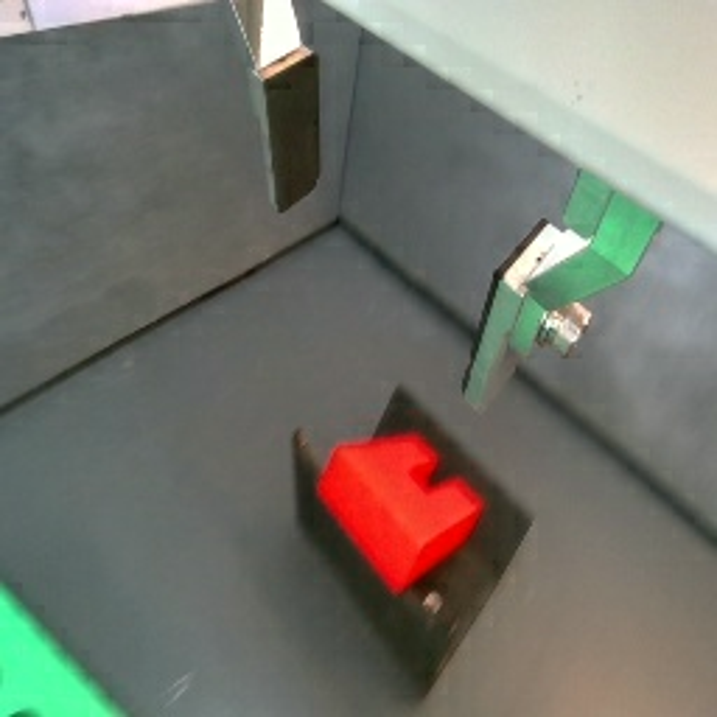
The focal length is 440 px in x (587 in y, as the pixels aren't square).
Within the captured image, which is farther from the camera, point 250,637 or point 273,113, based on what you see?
point 250,637

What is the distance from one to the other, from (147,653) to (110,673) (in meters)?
0.020

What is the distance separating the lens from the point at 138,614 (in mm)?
272

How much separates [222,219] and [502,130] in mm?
292

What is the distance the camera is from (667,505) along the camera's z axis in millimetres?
338

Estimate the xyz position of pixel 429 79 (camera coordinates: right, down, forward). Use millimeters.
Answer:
(89, -237, 489)

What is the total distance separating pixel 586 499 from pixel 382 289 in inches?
9.49

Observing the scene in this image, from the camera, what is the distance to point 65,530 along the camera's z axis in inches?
11.78

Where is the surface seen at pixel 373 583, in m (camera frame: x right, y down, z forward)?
(0.013, 0.095, 0.248)

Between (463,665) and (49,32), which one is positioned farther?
(49,32)

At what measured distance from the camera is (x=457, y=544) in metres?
0.277

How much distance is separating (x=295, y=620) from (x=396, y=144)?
1.280ft

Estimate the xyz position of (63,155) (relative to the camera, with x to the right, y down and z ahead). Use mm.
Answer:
(-246, -133, 373)

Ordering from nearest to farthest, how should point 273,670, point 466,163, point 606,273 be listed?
point 606,273
point 273,670
point 466,163

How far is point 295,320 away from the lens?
433 millimetres

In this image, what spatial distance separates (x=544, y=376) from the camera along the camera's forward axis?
0.390 metres

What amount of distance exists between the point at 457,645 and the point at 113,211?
385 millimetres

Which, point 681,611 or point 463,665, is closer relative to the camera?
point 463,665

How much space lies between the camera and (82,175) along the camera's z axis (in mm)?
380

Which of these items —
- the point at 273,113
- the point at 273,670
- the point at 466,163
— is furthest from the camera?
the point at 466,163

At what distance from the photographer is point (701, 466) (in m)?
0.329

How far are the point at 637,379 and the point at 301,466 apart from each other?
0.282 meters

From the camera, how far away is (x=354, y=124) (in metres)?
0.531
